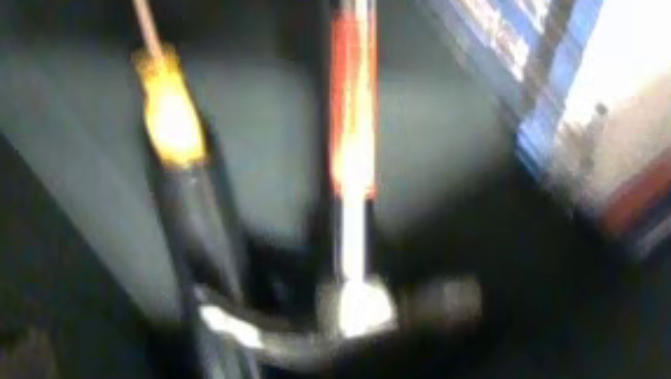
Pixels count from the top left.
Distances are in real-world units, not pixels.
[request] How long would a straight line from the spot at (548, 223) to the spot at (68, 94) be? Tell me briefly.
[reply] Close to 12.2 cm.
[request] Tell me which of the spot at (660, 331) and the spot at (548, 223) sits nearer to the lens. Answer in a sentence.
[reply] Pretty sure it's the spot at (660, 331).
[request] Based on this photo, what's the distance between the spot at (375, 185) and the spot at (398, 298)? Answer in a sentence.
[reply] It's about 2.9 cm.
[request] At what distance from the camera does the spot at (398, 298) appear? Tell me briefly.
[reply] Somewhere near 19.3 cm.
